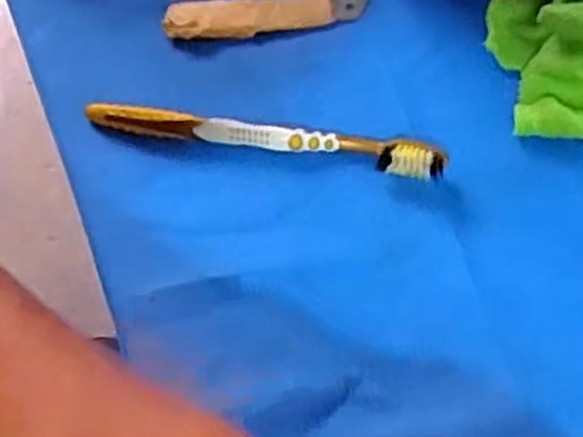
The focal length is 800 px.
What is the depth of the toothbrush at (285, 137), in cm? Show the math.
Edge pixels: (85, 111), (446, 165)
Real span parallel to the image plane ≈ 18.4 cm
Span in pixels = √((446 - 85)² + (165 - 111)²) = 365 px
Depth = focal length · real span / span in pixels = 800 · 18.4 / 365 = 40.3 cm
